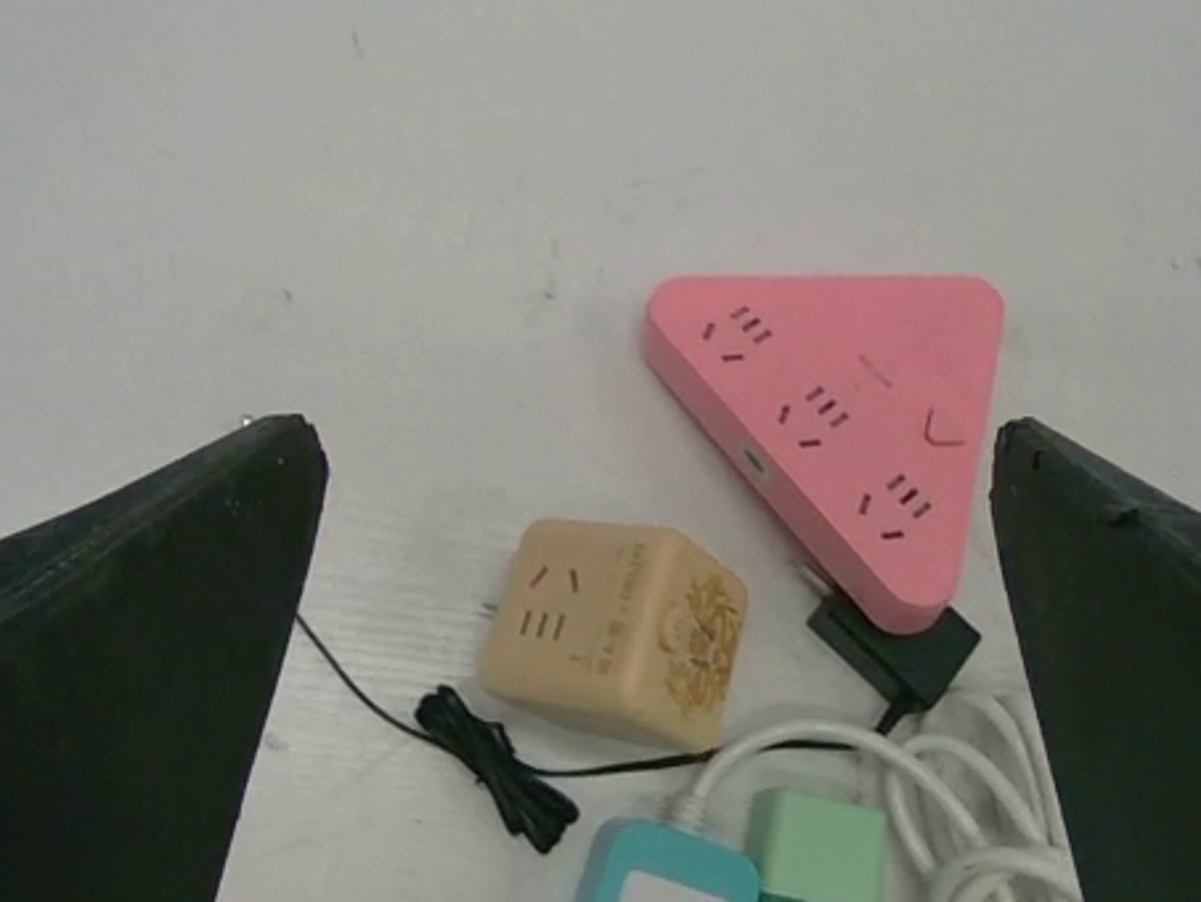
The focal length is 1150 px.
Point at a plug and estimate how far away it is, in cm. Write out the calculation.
Location: (616, 632)
Edges: (501, 602), (734, 653)
Apparent size = sqrt((734 - 501)**2 + (653 - 602)**2) = 239 px
Real size ~ 7.4 cm
Distance from the camera = focal length * real size / apparent size = 1150 * 7.4 / 239 = 35.6 cm
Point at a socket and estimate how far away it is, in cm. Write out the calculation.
Location: (841, 399)
Edges: (824, 277), (824, 574)
Apparent size = 574 - 277 = 297 px
Real size ~ 10.9 cm
Distance from the camera = focal length * real size / apparent size = 1150 * 10.9 / 297 = 42.2 cm
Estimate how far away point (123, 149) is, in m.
0.428
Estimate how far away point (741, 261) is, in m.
0.472
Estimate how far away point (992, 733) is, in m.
0.411
